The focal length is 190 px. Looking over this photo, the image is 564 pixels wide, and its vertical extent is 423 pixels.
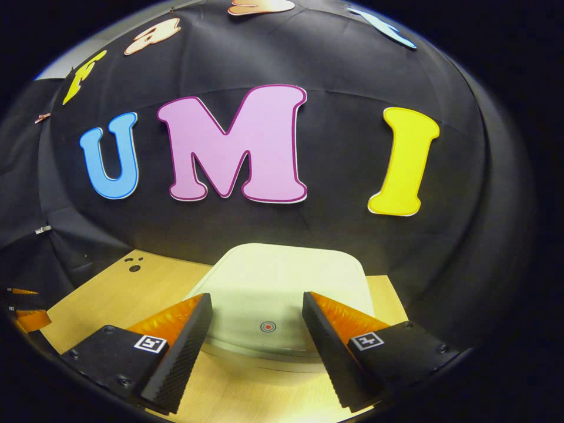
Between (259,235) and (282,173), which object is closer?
(282,173)

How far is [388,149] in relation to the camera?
0.342 meters

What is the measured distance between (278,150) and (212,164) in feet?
0.511

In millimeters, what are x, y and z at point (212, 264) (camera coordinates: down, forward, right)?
(227, 641, -254)

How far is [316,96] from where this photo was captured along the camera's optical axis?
1.015 ft

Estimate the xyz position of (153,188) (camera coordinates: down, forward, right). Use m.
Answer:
(-0.080, 0.440, -0.364)

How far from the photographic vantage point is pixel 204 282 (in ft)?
0.653

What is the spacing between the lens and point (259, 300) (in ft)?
0.576

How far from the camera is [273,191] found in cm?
42.3

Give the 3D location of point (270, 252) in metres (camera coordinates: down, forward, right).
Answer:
(0.071, 0.283, -0.017)

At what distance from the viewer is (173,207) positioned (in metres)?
0.477

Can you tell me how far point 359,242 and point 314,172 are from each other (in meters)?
0.254

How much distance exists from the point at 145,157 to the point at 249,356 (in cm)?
54.1

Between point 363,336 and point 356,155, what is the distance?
0.378m

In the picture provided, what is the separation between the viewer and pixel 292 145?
36.5cm

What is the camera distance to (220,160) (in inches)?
15.37

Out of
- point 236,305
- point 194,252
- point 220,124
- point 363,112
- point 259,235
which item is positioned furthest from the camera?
point 194,252

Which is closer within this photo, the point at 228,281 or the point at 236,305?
the point at 236,305

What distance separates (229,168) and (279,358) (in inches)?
15.79

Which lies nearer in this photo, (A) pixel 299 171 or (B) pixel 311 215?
(A) pixel 299 171

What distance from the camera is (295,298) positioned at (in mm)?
180

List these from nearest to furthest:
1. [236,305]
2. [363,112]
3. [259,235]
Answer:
[236,305] → [363,112] → [259,235]

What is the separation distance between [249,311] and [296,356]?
0.237 feet
